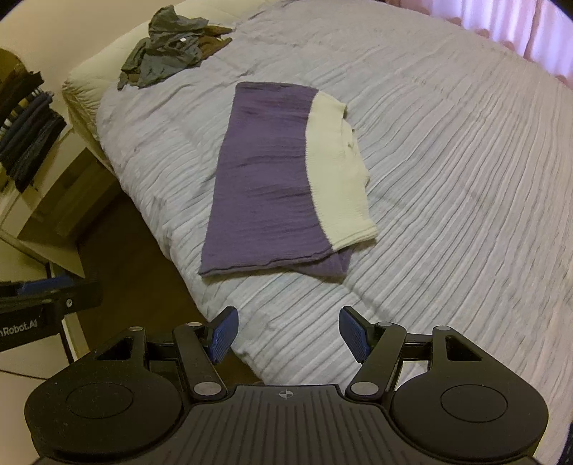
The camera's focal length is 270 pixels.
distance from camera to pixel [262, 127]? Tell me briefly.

The camera is separated from pixel [262, 127] by 51.2 cm.

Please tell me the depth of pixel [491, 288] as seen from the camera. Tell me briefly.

The distance between the lens and pixel [491, 288] is 31.4 cm.

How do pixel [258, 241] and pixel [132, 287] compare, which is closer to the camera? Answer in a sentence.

For pixel [258, 241] versus pixel [132, 287], closer to the camera is pixel [258, 241].

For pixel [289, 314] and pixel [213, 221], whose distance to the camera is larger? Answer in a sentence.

Depth comparison of pixel [289, 314] and pixel [213, 221]: the farther is pixel [213, 221].

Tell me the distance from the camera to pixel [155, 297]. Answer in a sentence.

The distance from the camera to pixel [155, 297] comes out to 115.7 cm.

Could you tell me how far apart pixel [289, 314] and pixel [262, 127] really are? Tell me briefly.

The Euclidean distance from pixel [289, 314] to pixel [262, 127] measures 37.9 cm.

